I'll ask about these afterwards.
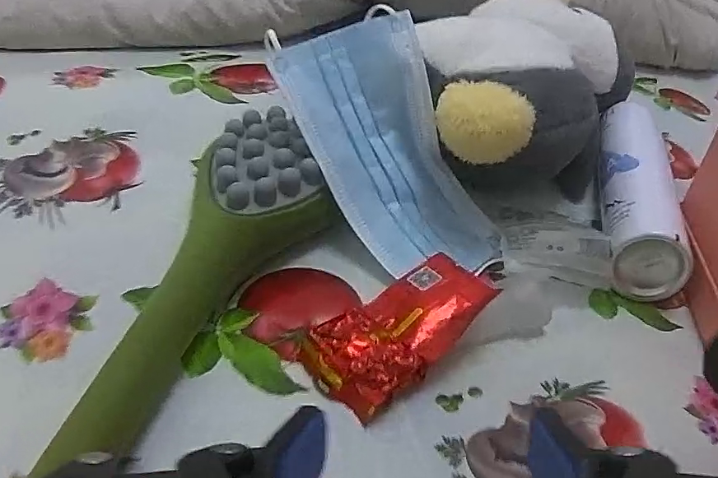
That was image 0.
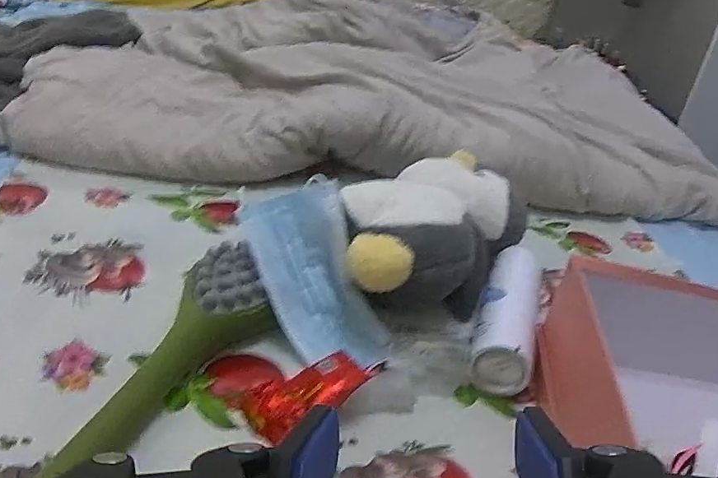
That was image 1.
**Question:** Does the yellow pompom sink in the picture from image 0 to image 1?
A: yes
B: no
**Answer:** A

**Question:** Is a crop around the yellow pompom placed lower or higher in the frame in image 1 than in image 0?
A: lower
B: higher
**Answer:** A

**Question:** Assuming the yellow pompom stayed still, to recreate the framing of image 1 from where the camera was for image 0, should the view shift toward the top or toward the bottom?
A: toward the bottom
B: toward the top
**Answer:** B

